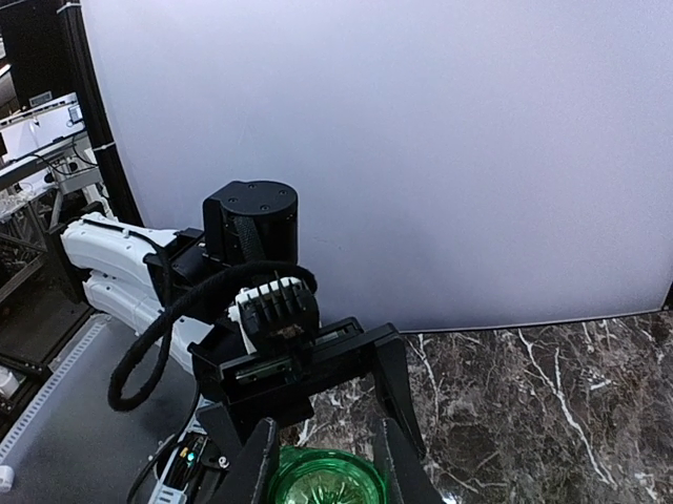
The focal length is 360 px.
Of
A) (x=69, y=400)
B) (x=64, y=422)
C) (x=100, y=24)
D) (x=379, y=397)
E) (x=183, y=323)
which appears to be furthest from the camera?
(x=69, y=400)

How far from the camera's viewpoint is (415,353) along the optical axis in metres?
0.511

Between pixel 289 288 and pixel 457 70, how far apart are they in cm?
37.1

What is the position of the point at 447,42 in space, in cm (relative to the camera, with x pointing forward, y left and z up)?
(36.6, -14.5, 25.3)

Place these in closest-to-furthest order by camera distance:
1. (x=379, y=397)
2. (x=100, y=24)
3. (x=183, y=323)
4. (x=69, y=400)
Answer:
(x=379, y=397)
(x=183, y=323)
(x=100, y=24)
(x=69, y=400)

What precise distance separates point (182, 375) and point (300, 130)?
42.1 centimetres

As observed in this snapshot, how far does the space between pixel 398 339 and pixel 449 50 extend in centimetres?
35.0

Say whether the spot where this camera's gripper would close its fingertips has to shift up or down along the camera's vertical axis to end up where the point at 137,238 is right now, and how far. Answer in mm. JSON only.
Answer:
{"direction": "up", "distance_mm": 67}

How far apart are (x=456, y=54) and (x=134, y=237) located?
0.424m

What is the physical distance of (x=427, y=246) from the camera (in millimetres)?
513

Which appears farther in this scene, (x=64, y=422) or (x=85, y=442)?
(x=64, y=422)

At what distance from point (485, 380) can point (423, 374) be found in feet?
0.291

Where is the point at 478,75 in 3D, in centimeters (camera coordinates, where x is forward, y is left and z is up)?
(37.9, -18.7, 21.9)

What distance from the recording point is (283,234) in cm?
24.7

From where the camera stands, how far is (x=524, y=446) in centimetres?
34.1

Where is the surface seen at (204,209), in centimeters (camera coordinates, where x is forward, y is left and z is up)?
(25.8, 9.1, 3.3)

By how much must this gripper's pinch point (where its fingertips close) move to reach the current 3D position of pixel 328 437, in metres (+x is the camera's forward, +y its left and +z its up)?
(0.319, -0.002, -0.180)

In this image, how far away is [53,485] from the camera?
34.6 cm

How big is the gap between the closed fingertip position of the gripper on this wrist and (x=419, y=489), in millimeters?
38

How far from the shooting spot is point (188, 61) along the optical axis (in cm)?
42.8

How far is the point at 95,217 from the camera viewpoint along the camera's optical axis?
38.3 cm

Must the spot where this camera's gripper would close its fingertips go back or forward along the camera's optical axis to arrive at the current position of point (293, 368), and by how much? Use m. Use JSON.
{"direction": "forward", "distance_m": 0.127}

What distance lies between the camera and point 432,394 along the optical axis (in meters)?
0.440

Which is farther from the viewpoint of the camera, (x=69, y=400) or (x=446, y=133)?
(x=69, y=400)

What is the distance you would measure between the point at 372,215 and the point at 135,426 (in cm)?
47.8

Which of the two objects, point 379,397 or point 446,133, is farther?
point 446,133

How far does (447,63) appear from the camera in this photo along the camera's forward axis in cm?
38.0
